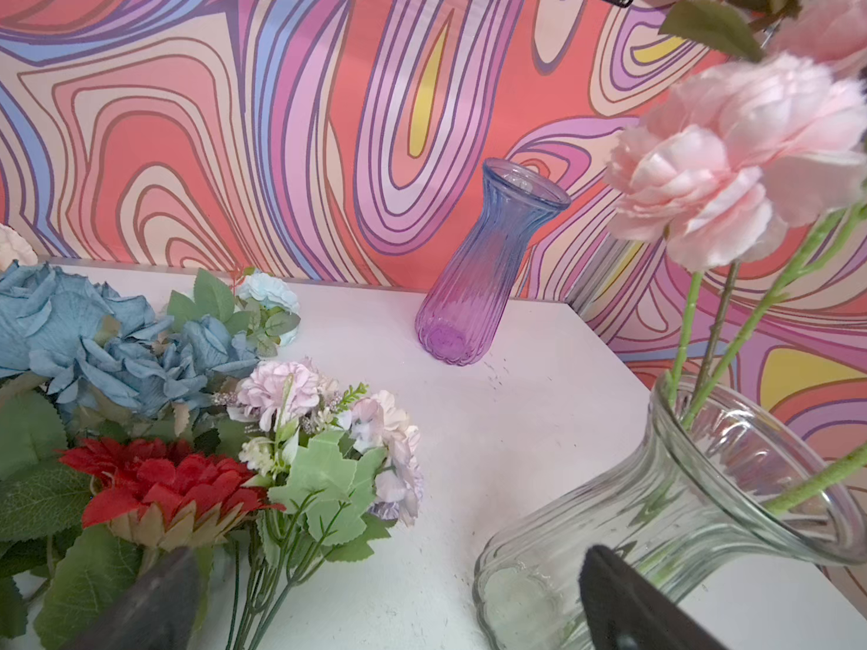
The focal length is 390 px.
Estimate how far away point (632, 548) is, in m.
0.215
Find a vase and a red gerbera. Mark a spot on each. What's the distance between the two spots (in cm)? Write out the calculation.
Vase: at (673, 508), depth ~ 19.0 cm
Red gerbera: at (171, 498), depth ~ 17.0 cm
Difference in the image plane ~ 23.1 cm
Depth difference = 19.0 - 17.0 = 2.0 cm
Straight-line distance = sqrt(difference in the image plane**2 + depth difference**2) = sqrt(23.1**2 + 2.0**2) = 23.2 cm
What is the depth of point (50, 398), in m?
0.221
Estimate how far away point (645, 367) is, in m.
0.718
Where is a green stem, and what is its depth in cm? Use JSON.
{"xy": [799, 495], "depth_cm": 18.4}
